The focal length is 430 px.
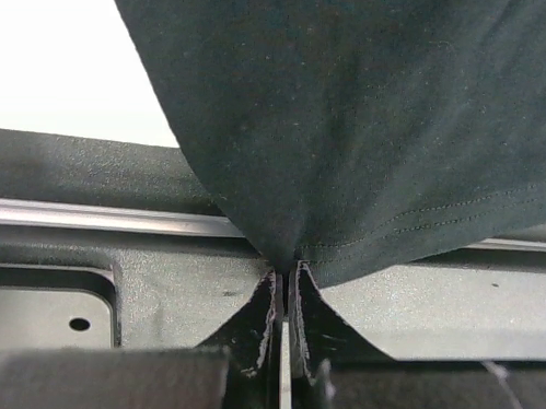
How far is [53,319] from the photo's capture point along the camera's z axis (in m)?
0.13

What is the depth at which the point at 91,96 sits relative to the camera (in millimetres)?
108

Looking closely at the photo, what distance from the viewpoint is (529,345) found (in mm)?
196

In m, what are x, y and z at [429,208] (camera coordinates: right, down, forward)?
(0.055, 0.001, 0.148)

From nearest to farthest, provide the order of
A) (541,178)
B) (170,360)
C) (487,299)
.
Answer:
(170,360) → (541,178) → (487,299)

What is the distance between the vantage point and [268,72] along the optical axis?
0.12 m

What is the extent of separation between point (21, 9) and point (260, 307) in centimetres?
8.5

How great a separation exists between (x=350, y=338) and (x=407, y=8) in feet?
0.28

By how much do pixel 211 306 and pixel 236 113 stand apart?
0.237 ft

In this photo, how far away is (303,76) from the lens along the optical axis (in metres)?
0.12

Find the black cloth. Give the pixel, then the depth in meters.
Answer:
[394, 102], 0.124 meters

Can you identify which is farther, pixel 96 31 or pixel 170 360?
pixel 96 31

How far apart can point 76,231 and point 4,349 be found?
4.6 centimetres

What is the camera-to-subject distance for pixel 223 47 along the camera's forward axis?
109 millimetres

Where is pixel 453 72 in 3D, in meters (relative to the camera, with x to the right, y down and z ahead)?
(0.052, -0.038, 0.123)

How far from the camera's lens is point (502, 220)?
0.15 meters

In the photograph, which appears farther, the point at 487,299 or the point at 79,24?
the point at 487,299

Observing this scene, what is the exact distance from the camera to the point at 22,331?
0.13 m
